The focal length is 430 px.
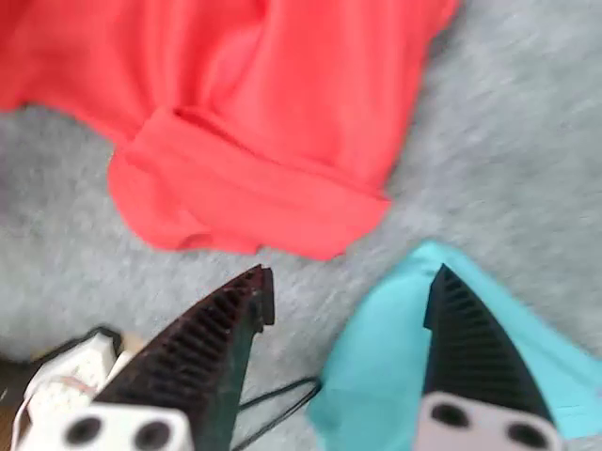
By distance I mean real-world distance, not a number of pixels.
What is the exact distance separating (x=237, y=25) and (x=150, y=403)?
6.71 inches

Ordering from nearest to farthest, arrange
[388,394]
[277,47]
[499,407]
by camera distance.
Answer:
[499,407]
[277,47]
[388,394]

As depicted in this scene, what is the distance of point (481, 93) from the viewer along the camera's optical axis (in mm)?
211

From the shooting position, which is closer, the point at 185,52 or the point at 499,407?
the point at 499,407

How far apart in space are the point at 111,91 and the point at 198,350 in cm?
15.9

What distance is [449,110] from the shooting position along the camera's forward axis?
0.701 ft

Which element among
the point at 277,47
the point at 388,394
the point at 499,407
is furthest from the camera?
the point at 388,394

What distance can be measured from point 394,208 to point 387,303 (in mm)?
54

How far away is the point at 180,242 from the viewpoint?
0.234 meters

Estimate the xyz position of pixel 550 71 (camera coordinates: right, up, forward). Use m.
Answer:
(0.123, 0.072, 0.207)

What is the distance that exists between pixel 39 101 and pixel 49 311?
0.125 meters

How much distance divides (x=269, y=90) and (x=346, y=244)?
0.291ft

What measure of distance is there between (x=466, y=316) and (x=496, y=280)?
0.167 m

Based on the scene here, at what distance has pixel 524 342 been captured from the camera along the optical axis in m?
0.247

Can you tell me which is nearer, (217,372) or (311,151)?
(217,372)

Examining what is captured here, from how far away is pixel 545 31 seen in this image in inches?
7.86

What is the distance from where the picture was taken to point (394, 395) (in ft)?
0.800

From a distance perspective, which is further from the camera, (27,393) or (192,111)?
(27,393)

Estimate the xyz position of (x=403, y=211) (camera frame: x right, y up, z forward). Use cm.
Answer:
(5.9, 0.5, 23.5)

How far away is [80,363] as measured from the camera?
0.256 m

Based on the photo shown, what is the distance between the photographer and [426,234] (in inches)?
9.46

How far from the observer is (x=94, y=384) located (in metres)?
0.261

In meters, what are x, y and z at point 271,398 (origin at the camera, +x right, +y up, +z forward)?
(-0.016, -0.119, 0.286)
